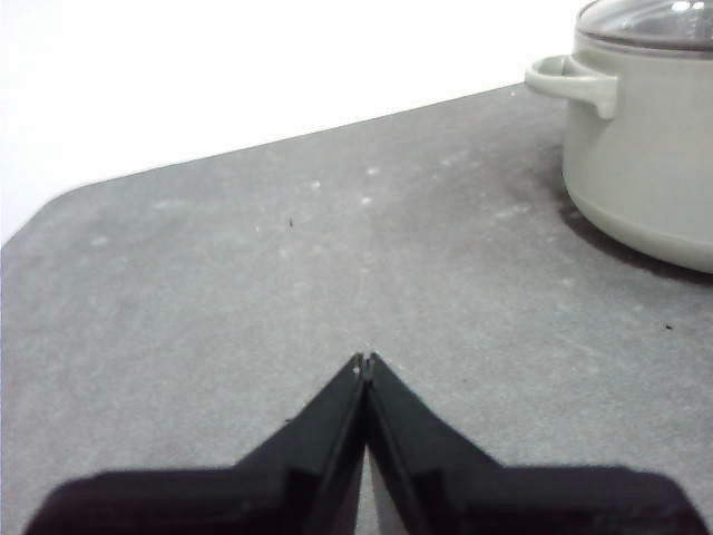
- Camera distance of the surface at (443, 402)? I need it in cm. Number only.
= 27.4
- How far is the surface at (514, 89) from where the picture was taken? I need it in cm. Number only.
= 70.3
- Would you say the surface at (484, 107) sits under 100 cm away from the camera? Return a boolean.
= true
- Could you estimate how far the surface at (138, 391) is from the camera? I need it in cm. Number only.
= 33.0
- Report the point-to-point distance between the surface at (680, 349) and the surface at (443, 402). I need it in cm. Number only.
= 13.0
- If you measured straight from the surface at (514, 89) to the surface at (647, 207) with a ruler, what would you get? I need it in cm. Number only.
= 45.5
